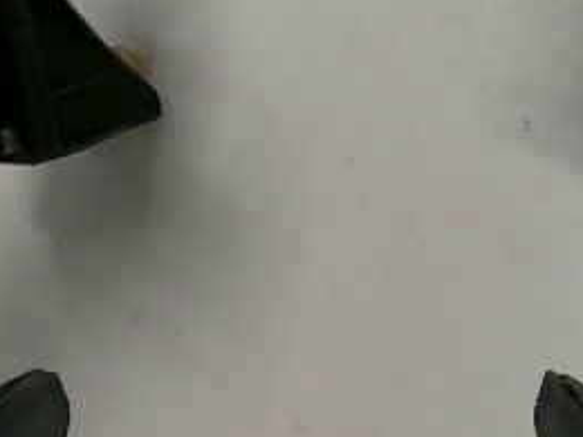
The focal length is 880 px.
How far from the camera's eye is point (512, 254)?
288 mm

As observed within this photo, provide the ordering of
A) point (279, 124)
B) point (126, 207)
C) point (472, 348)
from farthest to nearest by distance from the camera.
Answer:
point (126, 207) > point (279, 124) > point (472, 348)

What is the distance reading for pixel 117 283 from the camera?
40.0cm

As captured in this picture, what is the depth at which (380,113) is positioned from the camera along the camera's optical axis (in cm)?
33.6

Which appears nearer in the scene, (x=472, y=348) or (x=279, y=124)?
(x=472, y=348)

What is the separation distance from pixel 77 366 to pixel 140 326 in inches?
1.68

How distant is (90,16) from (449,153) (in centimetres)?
23.1

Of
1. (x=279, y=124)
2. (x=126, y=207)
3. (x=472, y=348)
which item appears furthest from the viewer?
(x=126, y=207)

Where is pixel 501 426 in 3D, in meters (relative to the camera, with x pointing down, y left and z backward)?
(0.067, -0.067, -0.275)

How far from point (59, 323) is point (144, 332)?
0.192ft

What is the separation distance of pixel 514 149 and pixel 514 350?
69 mm

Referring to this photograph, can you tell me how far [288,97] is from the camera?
0.365 metres

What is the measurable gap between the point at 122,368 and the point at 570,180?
20.9 cm

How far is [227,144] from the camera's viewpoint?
14.97 inches

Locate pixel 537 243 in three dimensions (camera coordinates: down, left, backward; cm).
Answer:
(0.8, -8.0, -28.4)

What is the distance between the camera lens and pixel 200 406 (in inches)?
13.89

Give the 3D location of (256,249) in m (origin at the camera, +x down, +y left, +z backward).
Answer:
(0.013, 0.014, -0.355)

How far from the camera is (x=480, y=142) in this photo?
30.6cm

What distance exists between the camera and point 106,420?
0.383 meters

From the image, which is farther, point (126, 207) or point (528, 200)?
point (126, 207)

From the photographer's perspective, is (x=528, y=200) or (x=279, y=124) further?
(x=279, y=124)

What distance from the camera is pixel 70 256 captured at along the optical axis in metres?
0.425
